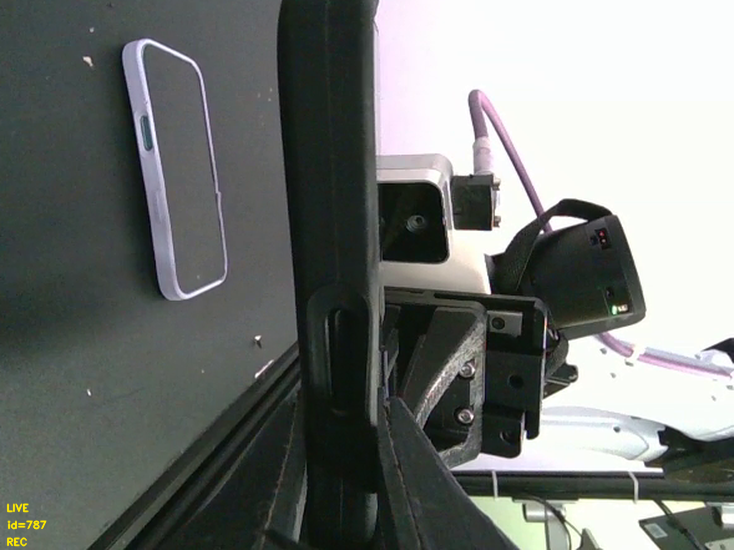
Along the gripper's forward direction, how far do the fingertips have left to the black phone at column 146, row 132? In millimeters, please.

200 millimetres.

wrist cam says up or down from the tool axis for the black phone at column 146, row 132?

Up.

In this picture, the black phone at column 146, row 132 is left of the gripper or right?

Left.

